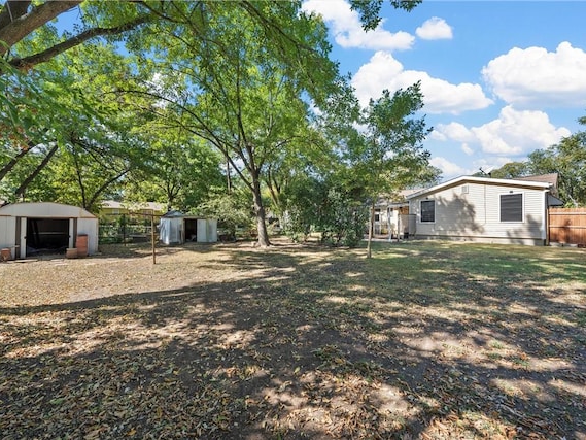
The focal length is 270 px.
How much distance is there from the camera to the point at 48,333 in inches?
143

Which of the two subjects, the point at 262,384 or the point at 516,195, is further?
the point at 516,195

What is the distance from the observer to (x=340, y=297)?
5158mm

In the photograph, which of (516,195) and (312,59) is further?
(516,195)

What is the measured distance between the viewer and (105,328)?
3.80 meters

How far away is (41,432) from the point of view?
6.39ft

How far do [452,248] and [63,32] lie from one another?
48.4ft

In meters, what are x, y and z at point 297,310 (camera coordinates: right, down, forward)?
(0.07, 1.48, 4.45)

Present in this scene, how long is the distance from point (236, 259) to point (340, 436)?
27.8 feet

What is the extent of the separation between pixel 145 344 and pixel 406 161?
877 centimetres

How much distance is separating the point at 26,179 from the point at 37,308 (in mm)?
12891

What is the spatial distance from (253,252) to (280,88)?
6982mm

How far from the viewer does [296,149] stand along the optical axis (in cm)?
1411

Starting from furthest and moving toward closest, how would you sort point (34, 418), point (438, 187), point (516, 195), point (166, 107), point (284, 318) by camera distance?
point (438, 187)
point (516, 195)
point (166, 107)
point (284, 318)
point (34, 418)

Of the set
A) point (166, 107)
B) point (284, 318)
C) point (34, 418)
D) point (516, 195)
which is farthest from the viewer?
point (516, 195)

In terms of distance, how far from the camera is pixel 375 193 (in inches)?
386

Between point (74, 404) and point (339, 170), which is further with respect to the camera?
point (339, 170)

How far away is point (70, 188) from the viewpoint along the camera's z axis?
1690 cm

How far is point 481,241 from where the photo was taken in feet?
48.5

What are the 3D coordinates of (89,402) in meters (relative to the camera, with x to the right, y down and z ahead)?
(-1.70, 1.52, 2.26)

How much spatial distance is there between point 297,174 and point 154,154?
947 cm

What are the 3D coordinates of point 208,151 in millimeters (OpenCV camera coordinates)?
(-6195, -4987, 19931)

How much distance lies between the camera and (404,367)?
2.80 meters
